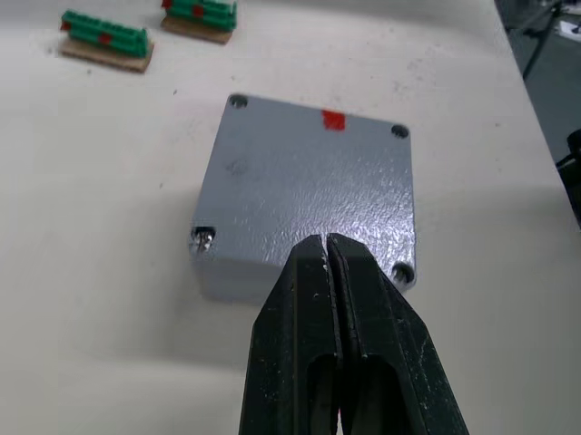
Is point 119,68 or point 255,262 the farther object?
point 119,68

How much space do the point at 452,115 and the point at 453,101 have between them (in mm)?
14

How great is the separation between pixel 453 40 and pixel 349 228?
0.797ft

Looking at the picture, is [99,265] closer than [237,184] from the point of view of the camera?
No

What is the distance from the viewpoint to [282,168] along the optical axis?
0.130m

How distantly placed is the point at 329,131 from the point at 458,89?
0.165 m

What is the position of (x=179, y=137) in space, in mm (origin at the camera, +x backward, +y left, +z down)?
(-198, 62, -44)

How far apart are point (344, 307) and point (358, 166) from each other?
0.079 m

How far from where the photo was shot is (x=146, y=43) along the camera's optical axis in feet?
0.702

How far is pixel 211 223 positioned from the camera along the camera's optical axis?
4.56 inches

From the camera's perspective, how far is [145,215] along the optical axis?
0.172m

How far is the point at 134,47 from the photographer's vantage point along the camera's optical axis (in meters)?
0.208

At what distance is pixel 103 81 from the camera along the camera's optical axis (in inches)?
8.27

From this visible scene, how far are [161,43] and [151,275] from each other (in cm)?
15.8

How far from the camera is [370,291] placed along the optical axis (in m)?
0.069

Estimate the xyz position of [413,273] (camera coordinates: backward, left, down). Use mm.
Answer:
(-116, -40, 18)

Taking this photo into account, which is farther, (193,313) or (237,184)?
(193,313)

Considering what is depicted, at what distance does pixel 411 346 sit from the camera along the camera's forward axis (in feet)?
0.199

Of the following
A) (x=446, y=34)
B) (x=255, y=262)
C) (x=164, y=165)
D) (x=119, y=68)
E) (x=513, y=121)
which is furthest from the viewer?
(x=446, y=34)

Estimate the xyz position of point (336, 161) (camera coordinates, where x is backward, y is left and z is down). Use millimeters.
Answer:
(-135, -17, -21)

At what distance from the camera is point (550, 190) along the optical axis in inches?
8.73

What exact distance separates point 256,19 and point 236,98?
149mm

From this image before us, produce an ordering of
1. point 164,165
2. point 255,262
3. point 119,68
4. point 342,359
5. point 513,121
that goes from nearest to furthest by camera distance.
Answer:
point 342,359 → point 255,262 → point 164,165 → point 119,68 → point 513,121
